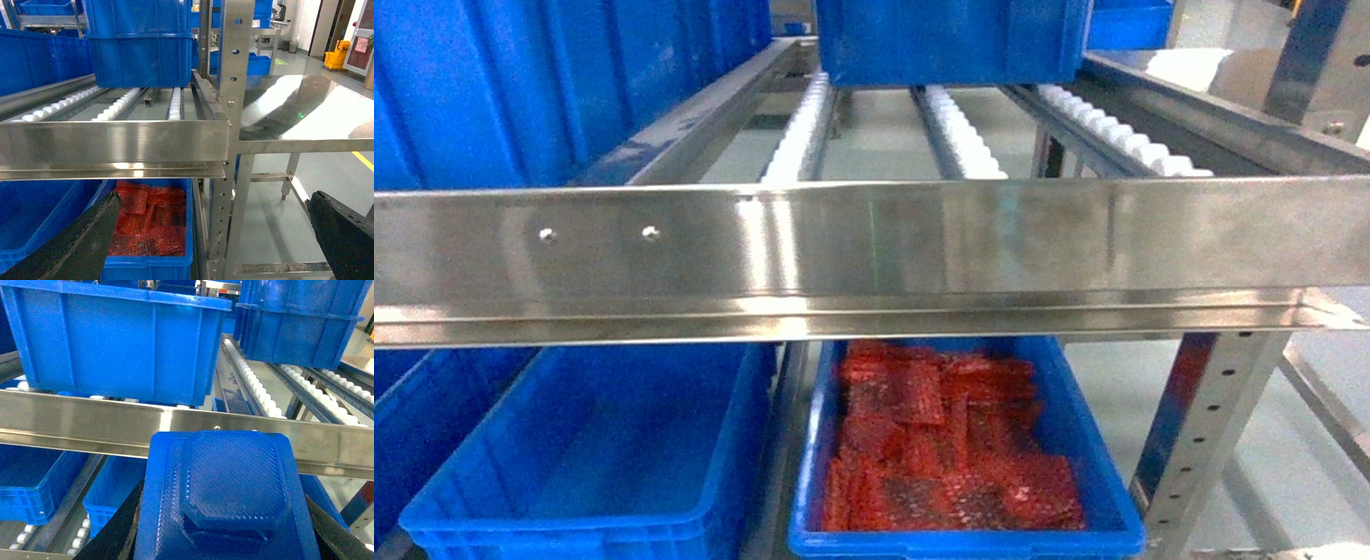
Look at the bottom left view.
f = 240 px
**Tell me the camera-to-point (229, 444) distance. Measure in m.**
Around 0.073 metres.

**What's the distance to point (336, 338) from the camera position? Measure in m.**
Around 0.743 metres.

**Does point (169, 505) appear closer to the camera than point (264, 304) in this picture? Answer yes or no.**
Yes.

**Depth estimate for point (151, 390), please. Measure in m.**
Around 0.389 metres.

